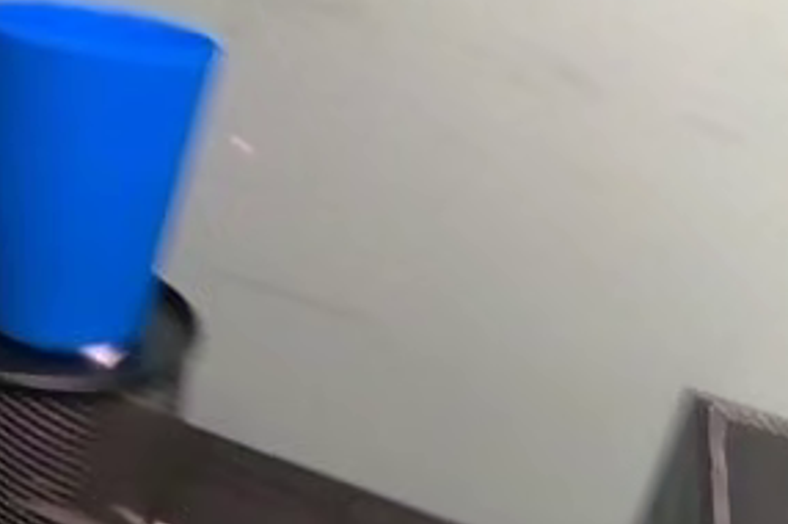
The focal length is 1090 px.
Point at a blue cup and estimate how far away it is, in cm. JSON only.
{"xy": [92, 92], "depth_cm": 25.2}
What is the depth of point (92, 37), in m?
0.29
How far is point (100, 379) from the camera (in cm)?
27.3
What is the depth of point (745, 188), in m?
0.60
